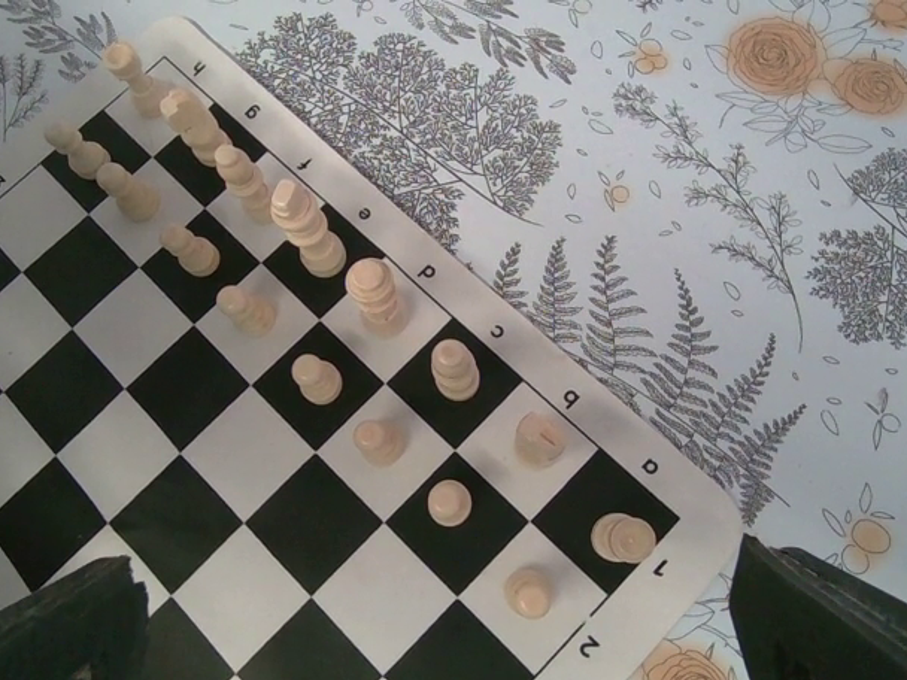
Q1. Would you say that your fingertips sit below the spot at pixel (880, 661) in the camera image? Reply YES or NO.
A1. NO

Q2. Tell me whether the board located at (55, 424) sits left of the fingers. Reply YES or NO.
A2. YES

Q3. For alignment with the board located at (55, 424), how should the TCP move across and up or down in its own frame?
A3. 15.9 cm to the left, then 5.9 cm down

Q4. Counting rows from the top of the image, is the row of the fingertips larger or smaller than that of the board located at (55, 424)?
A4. larger

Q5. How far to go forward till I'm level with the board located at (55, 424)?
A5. 14.3 cm

